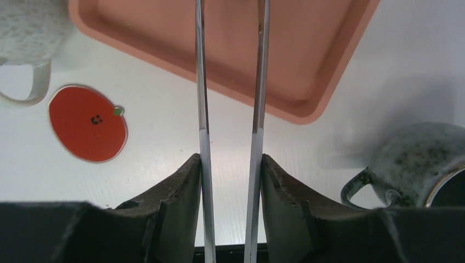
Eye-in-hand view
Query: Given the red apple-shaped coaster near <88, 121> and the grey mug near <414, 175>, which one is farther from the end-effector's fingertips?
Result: the red apple-shaped coaster
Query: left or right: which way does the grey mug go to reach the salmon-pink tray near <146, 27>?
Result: left
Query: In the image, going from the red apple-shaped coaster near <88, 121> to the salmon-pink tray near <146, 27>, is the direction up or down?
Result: up
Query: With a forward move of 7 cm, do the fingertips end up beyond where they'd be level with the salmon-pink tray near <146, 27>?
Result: no
